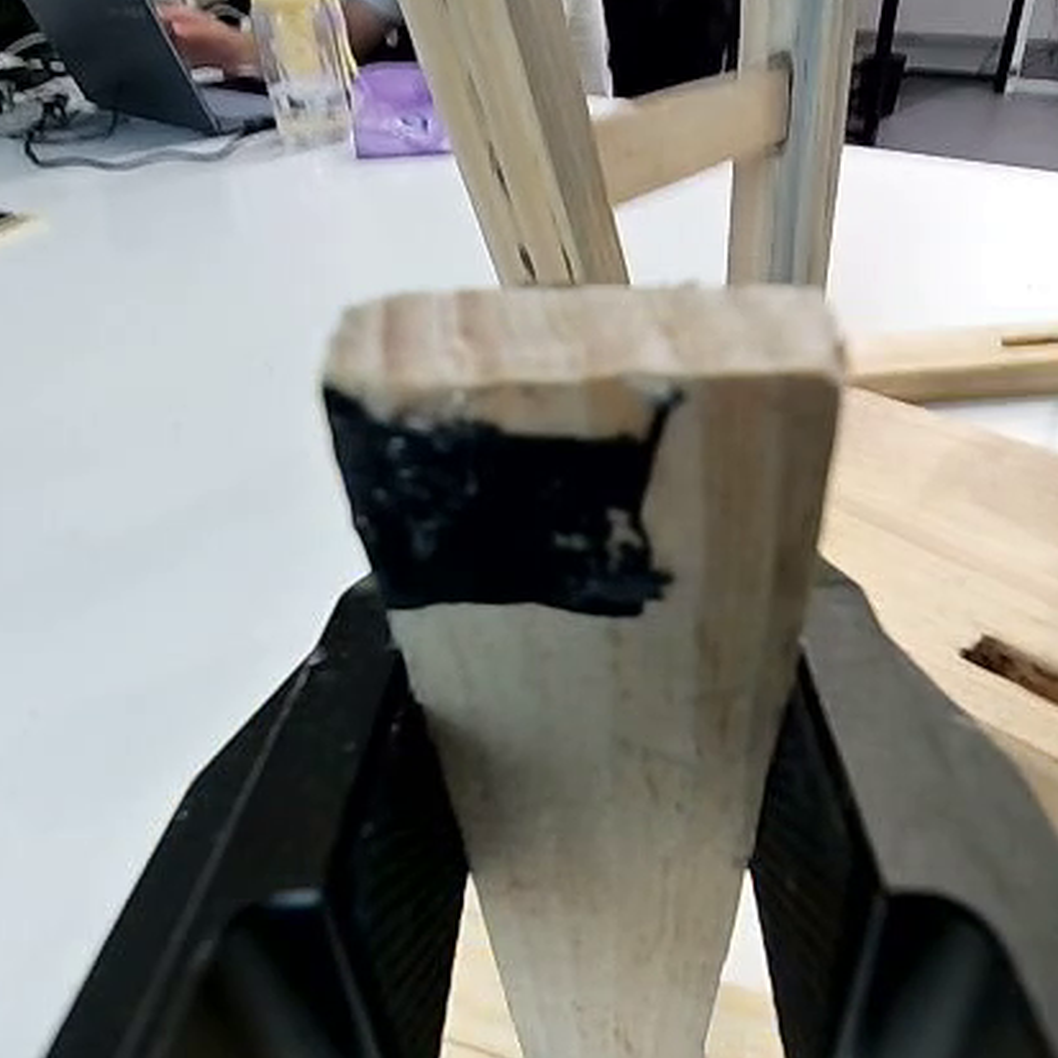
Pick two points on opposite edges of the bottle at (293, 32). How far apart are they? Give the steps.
Actual size ≈ 8.2 cm
Edge pixels: (257, 39), (340, 23)
Apparent size = sqrt((340 - 257)^2 + (39 - 23)^2) = 85 px
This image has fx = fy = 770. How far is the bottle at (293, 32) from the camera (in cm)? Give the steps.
Distance = focal length * actual size / apparent size = 770 * 8.2 / 85 = 74.3 cm
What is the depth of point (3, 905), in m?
0.190
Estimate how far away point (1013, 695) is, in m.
0.199
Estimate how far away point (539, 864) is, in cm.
7.4
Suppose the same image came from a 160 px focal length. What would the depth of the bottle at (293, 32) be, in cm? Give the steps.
Distance = focal length * actual size / apparent size = 160 * 8.2 / 85 = 15.4 cm
